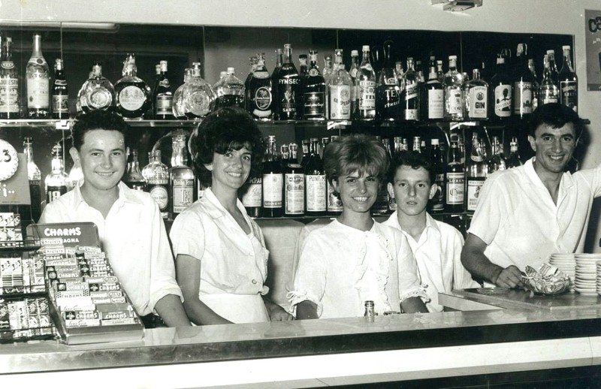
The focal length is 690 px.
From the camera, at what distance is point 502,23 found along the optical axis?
386 cm

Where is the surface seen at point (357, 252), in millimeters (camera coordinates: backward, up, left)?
(-2330, -196, -193)

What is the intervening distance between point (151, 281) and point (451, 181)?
176cm

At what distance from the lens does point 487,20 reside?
12.6 ft

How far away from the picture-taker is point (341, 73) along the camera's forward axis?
3410 mm

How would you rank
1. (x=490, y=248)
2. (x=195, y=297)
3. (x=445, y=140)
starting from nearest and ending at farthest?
(x=195, y=297), (x=490, y=248), (x=445, y=140)

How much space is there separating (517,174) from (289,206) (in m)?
1.04

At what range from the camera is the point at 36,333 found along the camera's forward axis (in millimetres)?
1476

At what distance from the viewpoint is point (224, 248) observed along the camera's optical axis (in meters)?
2.38

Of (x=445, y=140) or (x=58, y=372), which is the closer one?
(x=58, y=372)

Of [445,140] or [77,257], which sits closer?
[77,257]

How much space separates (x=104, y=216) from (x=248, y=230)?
1.65ft

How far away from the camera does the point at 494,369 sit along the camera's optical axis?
1.64 meters

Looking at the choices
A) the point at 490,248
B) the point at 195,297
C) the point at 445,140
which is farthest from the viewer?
the point at 445,140

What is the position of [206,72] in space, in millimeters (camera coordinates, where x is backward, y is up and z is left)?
(-3369, 594, 459)

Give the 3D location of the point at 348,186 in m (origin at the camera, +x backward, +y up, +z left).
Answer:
(-2.42, 0.03, -0.17)

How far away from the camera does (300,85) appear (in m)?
3.31

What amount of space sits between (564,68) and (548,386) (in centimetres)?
268

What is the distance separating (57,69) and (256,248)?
1.35 meters

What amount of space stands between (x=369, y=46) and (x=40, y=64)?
5.22ft

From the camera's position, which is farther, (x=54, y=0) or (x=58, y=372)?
(x=54, y=0)

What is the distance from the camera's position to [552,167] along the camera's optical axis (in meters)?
2.91

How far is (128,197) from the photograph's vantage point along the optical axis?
2.39 metres
